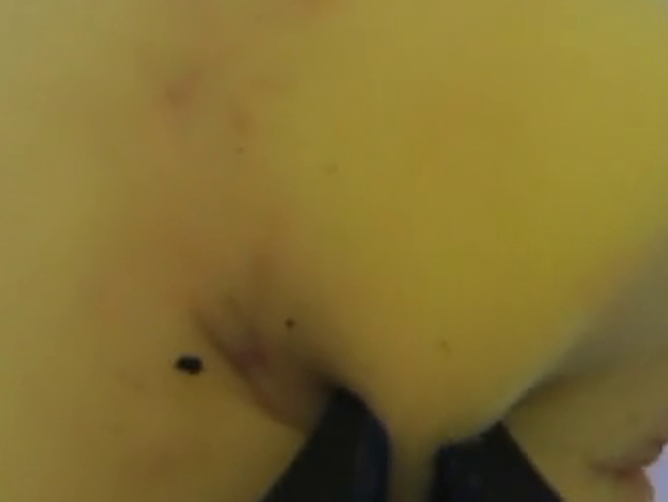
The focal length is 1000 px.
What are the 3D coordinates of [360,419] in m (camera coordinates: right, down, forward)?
(0.003, 0.018, 0.106)

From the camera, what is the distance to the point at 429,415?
0.348 ft

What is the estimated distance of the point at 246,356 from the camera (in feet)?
0.425

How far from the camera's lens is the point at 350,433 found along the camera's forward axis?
0.337 feet

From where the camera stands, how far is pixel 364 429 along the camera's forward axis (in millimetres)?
104

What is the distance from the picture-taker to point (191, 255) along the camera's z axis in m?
0.135

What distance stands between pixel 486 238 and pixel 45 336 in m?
0.063

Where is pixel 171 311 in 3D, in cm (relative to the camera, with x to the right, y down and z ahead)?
(-2.2, 0.8, 13.5)

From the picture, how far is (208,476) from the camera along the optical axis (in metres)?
0.129

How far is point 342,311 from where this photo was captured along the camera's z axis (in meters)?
0.120

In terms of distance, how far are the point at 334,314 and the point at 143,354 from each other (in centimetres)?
3.0

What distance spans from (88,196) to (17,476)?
39 mm

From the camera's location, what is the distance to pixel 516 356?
0.381 feet

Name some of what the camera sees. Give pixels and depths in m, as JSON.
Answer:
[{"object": "yellow sponge", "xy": [338, 171], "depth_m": 0.126}]
